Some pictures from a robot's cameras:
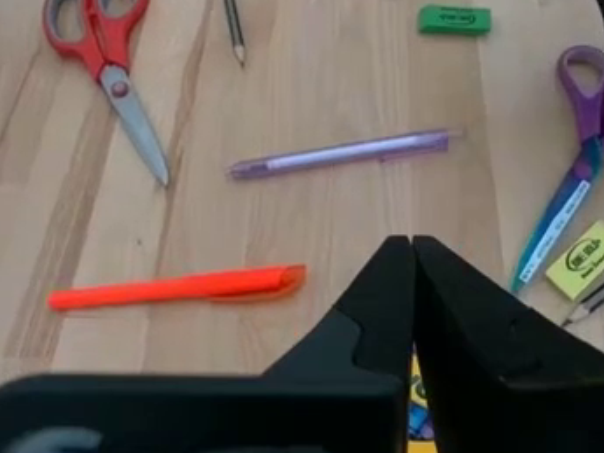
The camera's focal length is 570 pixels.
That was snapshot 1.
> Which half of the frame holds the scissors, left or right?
Left.
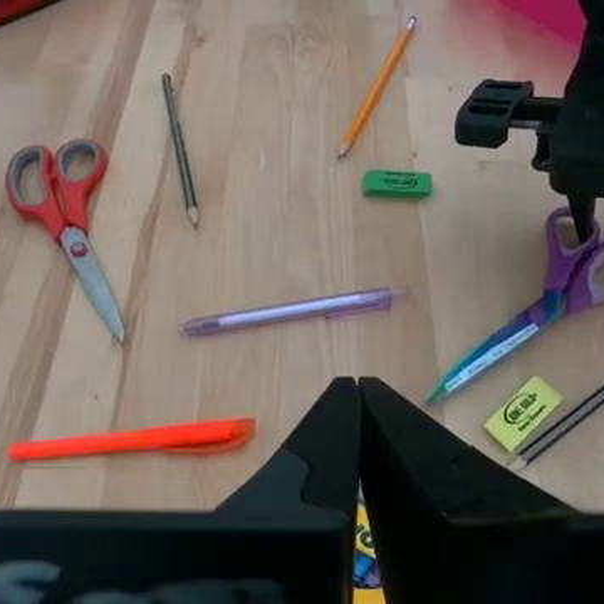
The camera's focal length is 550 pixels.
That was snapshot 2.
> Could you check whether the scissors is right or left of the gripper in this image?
Right.
